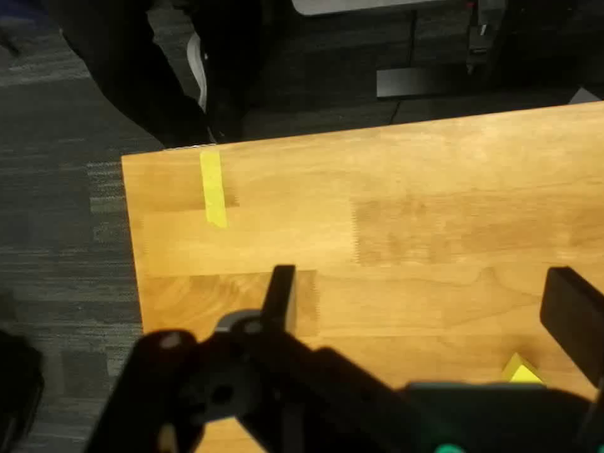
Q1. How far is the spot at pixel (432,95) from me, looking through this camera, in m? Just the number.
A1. 1.2

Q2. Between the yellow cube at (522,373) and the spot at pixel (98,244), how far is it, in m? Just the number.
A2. 1.4

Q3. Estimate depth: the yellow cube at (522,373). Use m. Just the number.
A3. 0.4

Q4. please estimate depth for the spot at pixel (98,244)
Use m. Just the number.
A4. 1.6

